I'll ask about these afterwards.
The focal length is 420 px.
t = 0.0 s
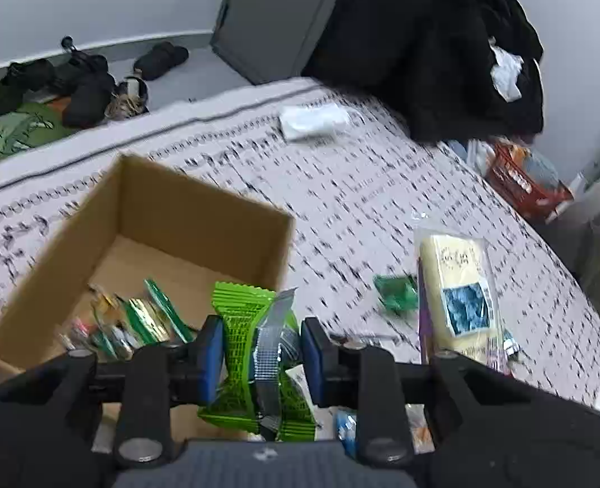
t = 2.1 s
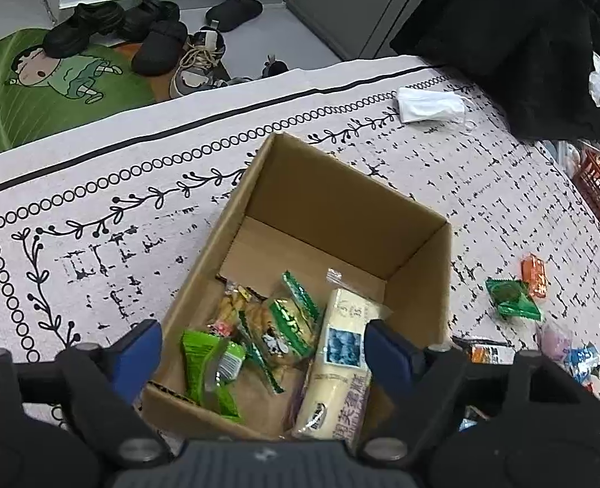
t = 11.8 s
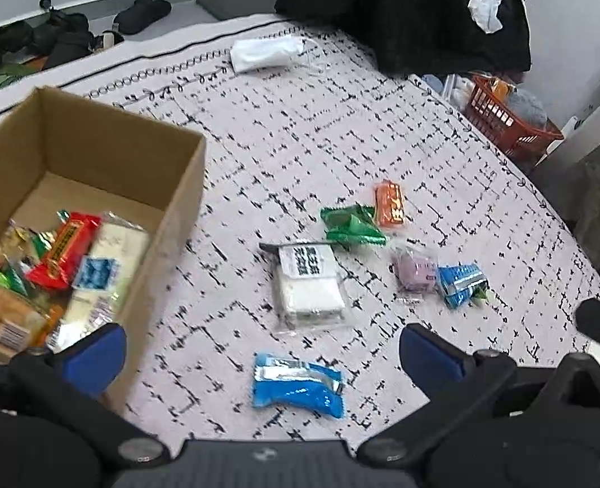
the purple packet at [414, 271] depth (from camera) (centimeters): 37.3
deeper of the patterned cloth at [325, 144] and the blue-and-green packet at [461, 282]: patterned cloth
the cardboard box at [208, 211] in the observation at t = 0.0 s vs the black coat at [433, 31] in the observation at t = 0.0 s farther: black coat
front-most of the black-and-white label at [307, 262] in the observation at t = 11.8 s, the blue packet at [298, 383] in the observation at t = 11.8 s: blue packet
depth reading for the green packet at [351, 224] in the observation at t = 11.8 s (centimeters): 37.2
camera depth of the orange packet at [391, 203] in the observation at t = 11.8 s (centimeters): 42.1
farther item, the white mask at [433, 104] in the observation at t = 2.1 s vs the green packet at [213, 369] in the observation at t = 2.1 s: white mask
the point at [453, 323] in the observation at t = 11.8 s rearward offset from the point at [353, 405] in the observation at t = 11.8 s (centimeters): 7.6
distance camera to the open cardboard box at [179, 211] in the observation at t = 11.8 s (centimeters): 26.2
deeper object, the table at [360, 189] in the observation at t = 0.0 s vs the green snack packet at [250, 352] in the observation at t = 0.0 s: table
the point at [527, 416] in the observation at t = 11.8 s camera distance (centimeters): 6.6
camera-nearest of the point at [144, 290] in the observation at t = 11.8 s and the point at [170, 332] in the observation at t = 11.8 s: point at [144, 290] in the observation at t = 11.8 s
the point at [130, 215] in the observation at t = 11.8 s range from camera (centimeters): 33.7
